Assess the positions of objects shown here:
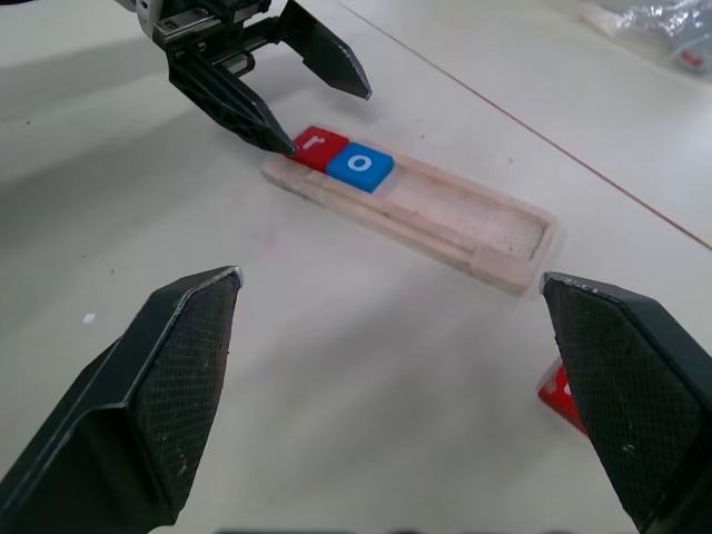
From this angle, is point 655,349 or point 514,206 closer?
point 655,349

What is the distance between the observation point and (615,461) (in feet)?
0.240

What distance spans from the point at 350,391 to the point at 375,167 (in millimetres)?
136

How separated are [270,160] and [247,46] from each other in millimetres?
69

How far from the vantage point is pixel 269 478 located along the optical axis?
15.6cm

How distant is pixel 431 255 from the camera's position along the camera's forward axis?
0.228m

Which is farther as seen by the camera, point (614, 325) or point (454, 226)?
point (454, 226)

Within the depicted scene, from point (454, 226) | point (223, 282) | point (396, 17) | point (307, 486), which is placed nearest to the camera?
point (223, 282)

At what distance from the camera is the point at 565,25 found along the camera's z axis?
1.229 ft

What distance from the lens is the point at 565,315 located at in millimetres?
92

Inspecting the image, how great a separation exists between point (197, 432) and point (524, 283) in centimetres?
17.8

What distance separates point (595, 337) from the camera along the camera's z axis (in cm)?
8.0

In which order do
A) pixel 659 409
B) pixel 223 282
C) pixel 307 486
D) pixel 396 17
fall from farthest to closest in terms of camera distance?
1. pixel 396 17
2. pixel 307 486
3. pixel 223 282
4. pixel 659 409

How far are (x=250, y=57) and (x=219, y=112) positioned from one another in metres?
0.050

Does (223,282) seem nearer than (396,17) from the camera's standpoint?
Yes

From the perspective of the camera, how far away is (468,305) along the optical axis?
20.7 cm

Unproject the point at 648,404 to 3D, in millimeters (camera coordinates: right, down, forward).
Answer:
(45, 21, 65)

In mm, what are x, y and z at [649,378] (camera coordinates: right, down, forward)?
(45, 17, 65)

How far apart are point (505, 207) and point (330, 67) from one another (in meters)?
0.140

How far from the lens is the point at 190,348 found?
7.3 cm

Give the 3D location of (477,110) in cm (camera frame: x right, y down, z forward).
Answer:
(8.7, -10.7, 30.1)

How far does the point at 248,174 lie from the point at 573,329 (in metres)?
0.221

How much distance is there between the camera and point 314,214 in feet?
0.814
